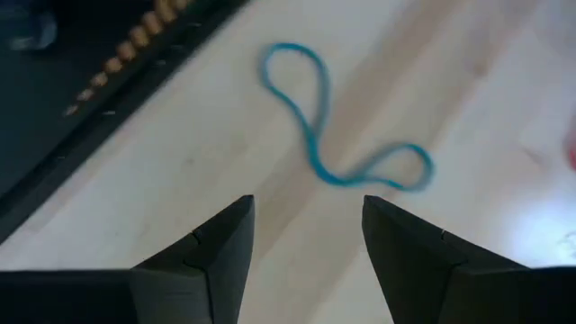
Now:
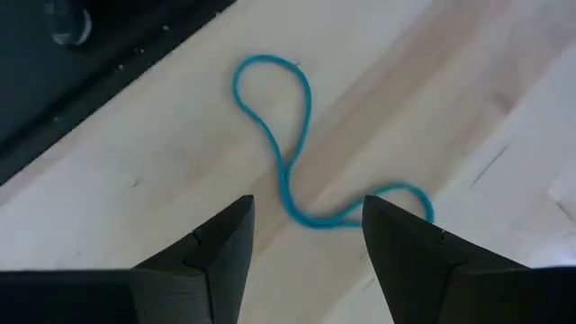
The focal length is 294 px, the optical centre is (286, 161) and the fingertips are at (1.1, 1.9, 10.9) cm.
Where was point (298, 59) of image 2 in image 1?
[314, 46]
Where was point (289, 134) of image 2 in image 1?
[312, 109]
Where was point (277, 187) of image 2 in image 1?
[306, 155]
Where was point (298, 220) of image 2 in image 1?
[326, 180]
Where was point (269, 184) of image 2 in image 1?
[299, 152]
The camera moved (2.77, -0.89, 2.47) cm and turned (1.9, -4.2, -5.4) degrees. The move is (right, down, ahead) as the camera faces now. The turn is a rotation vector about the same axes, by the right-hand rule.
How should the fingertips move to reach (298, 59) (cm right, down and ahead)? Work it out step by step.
In image 1: (314, 46)
Lens distortion: small
Without the rotation = (314, 46) rotated by (-1.9, 4.2, 5.4) degrees = (346, 60)
Disparity in x = 346 − 298 = 48 px
Pixels from centre = 346 − 286 = 60 px
Depth = (focal length × move right − pixels from centre × move ahead) / disparity = (294 × 2.77 − 60 × 2.47) / 48 = (814.38 − 148.2) / 48 = 666.18 / 48 = 13.9 cm
Right of the camera = (x − centre x) × depth / focal length = (298 − 286) × 13.9 / 294 = 0.6 cm
Down from the camera = (y − centre y) × depth / focal length = (59 − 161) × 13.9 / 294 = -4.8 cm
Offset = (right, down, depth) − fingertips = (0.6, -4.8, 13.9) − (1.1, 1.9, 10.9) = (-0.5, -6.7, 3.0) cm
If I closed now, would that point be between the fingertips? no
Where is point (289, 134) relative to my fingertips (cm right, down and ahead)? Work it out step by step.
In image 1: (312, 109)
Lens distortion: small
Without the rotation = (312, 109) rotated by (-1.9, 4.2, 5.4) degrees = (338, 122)
Disparity in x = 338 − 289 = 49 px
Pixels from centre = 338 − 286 = 52 px
Depth = (focal length × move right − pixels from centre × move ahead) / disparity = (294 × 2.77 − 52 × 2.47) / 49 = (814.38 − 128.44) / 49 = 685.94 / 49 = 14.0 cm
Right of the camera = (x − centre x) × depth / focal length = (289 − 286) × 14.0 / 294 = 0.1 cm
Down from the camera = (y − centre y) × depth / focal length = (134 − 161) × 14.0 / 294 = -1.3 cm
Offset = (right, down, depth) − fingertips = (0.1, -1.3, 14.0) − (1.1, 1.9, 10.9) = (-1.0, -3.2, 3.1) cm
If I closed now, would that point be between the fingertips? no
